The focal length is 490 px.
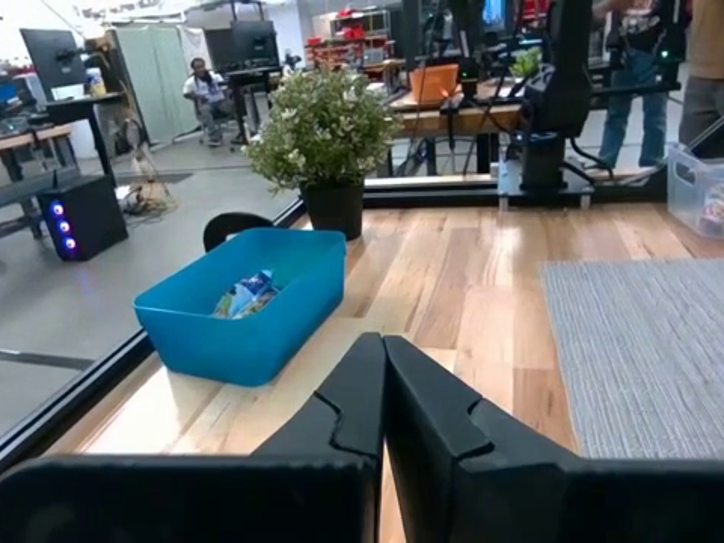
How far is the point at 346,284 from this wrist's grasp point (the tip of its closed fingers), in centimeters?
44.4

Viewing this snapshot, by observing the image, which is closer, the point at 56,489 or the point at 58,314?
the point at 56,489

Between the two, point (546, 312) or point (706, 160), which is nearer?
point (546, 312)

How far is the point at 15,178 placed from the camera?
339.3 cm

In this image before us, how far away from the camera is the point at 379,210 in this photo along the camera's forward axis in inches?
31.01

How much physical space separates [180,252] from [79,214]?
2.399 feet

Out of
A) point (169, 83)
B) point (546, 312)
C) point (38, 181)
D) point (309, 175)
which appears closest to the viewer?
point (546, 312)

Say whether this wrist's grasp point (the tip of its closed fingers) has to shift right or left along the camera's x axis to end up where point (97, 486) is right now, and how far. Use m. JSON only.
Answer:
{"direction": "left", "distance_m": 0.025}

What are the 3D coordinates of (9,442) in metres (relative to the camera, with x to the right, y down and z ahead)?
(-0.262, 0.127, 0.349)

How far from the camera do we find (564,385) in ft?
1.169

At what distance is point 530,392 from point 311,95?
41.9cm

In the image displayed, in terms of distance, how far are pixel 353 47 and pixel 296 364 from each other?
14.935 feet

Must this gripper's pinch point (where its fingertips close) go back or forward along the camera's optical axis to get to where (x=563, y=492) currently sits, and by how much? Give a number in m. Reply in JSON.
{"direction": "back", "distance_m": 0.072}

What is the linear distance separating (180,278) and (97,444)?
16.8 cm

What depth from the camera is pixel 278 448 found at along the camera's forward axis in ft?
0.191

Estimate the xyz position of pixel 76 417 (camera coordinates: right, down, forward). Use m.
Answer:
(-0.230, 0.117, 0.381)

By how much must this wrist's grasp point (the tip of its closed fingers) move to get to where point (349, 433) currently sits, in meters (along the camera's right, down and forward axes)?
(-0.008, 0.001, -0.047)

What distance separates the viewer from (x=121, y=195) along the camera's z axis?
4.172 metres

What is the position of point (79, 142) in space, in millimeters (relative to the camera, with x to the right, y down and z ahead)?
(-2194, -1001, 3697)

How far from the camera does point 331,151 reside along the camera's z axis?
1.916 feet

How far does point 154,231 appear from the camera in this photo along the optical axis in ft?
12.121

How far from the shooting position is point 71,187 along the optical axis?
3.147 m

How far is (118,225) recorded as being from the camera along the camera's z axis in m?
3.488

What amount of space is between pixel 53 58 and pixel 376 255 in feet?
12.682

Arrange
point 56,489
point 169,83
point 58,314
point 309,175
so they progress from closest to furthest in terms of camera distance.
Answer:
1. point 56,489
2. point 309,175
3. point 58,314
4. point 169,83

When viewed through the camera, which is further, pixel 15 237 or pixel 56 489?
pixel 15 237

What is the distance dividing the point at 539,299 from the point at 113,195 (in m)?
3.591
